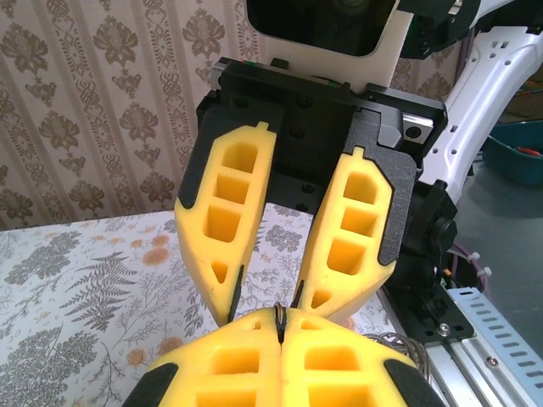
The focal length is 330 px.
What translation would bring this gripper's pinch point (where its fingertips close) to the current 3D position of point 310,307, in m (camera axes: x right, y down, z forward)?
(0.009, -0.004, 0.002)

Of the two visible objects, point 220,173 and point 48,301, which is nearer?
point 220,173

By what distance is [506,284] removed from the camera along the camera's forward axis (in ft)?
1.393

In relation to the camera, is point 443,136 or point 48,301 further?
point 48,301

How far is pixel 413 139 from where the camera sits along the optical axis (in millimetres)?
136

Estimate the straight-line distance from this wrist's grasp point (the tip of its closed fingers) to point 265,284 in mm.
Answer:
369

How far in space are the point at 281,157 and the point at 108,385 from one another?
0.340 m

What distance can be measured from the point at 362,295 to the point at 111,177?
650mm

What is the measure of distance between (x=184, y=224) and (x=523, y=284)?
1.589ft

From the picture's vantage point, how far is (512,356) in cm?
34.4

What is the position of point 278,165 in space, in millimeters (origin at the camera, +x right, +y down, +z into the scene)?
(2, -18, 154)

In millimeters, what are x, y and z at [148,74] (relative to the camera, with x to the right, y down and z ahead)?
(-213, -219, 554)

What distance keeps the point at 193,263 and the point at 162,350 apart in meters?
0.329

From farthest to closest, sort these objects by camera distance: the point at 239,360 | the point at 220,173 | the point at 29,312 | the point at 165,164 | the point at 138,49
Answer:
the point at 165,164 > the point at 138,49 > the point at 29,312 > the point at 220,173 > the point at 239,360

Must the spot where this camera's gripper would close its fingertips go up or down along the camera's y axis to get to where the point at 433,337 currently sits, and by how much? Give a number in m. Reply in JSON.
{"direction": "down", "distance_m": 0.112}

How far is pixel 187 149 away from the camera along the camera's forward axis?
2.073ft

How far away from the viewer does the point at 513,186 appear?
62.2cm

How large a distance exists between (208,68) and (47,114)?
293mm

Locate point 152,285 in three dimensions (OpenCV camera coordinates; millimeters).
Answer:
(-173, 115, 467)

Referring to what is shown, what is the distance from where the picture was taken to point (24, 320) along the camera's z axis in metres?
0.428

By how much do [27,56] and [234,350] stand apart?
2.123 ft

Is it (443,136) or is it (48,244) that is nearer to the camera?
(443,136)

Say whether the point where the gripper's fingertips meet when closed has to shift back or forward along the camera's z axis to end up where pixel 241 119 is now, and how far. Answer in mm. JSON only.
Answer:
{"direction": "forward", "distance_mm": 22}

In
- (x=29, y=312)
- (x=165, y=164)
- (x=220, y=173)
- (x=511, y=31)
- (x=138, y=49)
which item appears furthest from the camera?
(x=165, y=164)

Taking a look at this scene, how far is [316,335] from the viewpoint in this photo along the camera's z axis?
0.242 ft

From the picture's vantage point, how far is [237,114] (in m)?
0.117

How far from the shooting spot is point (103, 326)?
410 millimetres
